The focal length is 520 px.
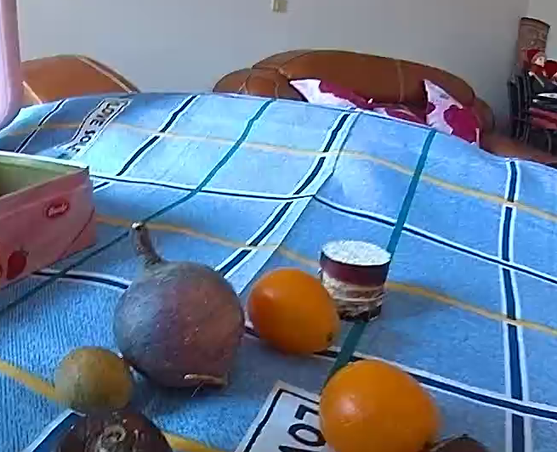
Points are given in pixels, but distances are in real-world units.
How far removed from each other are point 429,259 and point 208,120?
262mm

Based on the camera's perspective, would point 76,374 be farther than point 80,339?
No

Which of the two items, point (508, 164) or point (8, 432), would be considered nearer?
point (8, 432)

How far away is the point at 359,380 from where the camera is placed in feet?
0.51

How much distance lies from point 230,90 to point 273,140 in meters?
2.23

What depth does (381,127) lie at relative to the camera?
18.19 inches

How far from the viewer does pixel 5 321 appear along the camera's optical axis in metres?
0.21

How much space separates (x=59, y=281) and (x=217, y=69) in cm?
259.6

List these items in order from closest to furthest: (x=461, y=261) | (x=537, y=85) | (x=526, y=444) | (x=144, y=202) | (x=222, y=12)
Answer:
(x=526, y=444), (x=461, y=261), (x=144, y=202), (x=222, y=12), (x=537, y=85)

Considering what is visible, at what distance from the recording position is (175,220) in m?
0.34

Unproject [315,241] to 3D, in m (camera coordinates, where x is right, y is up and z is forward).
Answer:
(0.023, -0.009, 0.319)

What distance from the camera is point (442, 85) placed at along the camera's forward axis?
3.24 m

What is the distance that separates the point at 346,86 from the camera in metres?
2.79

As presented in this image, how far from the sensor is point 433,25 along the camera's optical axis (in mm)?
3436

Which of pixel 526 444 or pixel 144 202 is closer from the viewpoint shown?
pixel 526 444

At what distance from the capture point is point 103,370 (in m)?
0.16

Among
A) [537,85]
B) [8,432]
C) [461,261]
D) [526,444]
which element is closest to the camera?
[8,432]

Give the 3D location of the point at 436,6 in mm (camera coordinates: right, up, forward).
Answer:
(1130, 1636, 3407)

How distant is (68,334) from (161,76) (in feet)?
8.21

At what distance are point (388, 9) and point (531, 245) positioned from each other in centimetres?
323.6

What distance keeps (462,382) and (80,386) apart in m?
0.15

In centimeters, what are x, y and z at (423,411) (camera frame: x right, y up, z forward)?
(4.5, -5.3, 14.7)

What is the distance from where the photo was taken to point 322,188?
385 mm
